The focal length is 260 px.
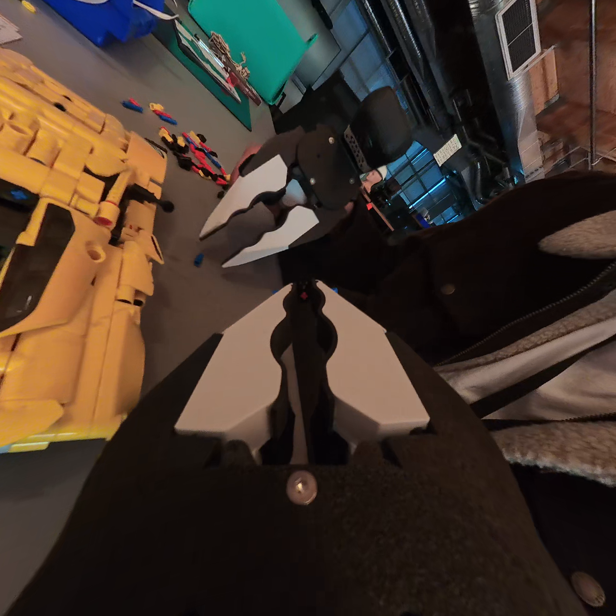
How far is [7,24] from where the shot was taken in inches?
8.74

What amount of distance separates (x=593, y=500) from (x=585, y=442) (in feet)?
0.122

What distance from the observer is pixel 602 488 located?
17.2cm

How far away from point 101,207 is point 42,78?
141mm

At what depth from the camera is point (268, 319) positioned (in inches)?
4.02

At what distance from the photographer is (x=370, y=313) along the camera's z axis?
0.349m

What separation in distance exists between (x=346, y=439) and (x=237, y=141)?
614mm

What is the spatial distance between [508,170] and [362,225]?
5825 millimetres

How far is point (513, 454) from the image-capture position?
0.192 metres

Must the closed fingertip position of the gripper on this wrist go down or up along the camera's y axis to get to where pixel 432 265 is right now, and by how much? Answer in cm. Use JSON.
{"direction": "up", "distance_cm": 3.8}

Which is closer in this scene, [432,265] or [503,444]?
[503,444]

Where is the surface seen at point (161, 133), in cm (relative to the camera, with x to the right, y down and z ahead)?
(-17.4, -20.7, 30.8)

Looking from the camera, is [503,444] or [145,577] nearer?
[145,577]

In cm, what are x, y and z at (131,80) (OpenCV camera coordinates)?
(-22.9, -29.6, 33.6)

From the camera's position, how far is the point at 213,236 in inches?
10.87

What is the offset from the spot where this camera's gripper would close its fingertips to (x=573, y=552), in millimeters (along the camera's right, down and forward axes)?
(171, 173, 14)

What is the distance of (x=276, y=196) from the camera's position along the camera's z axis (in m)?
0.256

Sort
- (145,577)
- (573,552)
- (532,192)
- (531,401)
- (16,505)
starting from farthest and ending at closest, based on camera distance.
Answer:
(532,192)
(531,401)
(573,552)
(16,505)
(145,577)

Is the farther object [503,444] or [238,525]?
[503,444]

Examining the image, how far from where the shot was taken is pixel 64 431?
0.257ft

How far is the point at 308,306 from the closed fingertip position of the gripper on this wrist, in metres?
0.153

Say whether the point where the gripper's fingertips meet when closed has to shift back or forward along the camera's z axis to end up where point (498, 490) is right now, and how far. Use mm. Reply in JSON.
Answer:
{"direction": "back", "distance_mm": 100}

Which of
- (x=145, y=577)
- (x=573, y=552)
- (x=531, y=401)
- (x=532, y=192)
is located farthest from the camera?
(x=532, y=192)

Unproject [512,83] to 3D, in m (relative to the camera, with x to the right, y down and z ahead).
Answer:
(2.375, -2.606, 3.001)

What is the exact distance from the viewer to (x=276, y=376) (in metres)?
0.078

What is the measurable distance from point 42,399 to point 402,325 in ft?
1.029

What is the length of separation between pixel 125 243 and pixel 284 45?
135.1cm
